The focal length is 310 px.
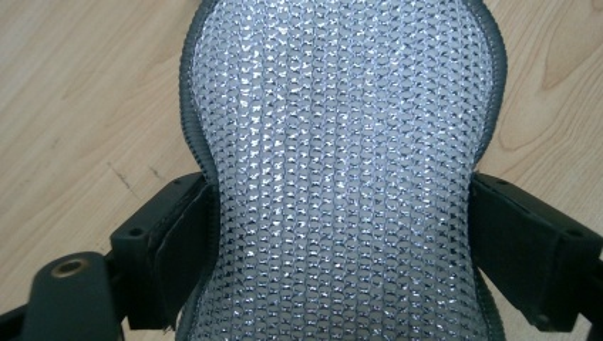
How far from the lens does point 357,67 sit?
8.3cm

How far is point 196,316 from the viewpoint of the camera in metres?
0.08

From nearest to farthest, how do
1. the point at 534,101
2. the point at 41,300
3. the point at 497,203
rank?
the point at 41,300 < the point at 497,203 < the point at 534,101

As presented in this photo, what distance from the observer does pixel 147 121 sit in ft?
0.75

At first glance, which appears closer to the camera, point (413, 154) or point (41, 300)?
point (41, 300)

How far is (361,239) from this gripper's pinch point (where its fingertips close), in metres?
0.04

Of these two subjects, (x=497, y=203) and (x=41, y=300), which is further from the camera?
(x=497, y=203)

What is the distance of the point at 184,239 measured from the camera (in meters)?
0.07

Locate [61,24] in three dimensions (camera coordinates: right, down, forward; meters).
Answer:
(-0.216, -0.132, 0.276)

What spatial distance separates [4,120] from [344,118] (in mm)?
324

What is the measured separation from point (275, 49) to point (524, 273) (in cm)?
8.1

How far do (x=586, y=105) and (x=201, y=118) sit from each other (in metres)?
0.20

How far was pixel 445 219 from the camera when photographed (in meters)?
0.08

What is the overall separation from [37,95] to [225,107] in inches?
10.88

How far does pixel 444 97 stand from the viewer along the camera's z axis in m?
0.08

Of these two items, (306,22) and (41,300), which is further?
(306,22)

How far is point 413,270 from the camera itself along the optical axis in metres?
0.08

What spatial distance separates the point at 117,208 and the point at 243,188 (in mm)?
180

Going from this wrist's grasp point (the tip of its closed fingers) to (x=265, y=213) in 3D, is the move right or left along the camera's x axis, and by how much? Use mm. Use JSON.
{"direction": "left", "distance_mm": 19}

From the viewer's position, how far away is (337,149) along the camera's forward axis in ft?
0.27

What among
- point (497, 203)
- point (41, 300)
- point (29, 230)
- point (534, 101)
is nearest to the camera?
point (41, 300)

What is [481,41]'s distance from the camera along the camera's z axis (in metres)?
0.08

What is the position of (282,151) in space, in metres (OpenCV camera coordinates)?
(-0.005, -0.005, 0.082)

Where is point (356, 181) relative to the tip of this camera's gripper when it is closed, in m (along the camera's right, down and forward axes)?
(0.005, -0.005, -0.032)

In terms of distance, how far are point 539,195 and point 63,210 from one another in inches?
12.25

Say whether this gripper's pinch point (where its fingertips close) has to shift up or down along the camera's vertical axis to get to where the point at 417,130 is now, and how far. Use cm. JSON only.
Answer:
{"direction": "up", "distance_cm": 1.8}

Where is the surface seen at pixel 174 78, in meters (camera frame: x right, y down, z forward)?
(-0.097, -0.070, 0.233)
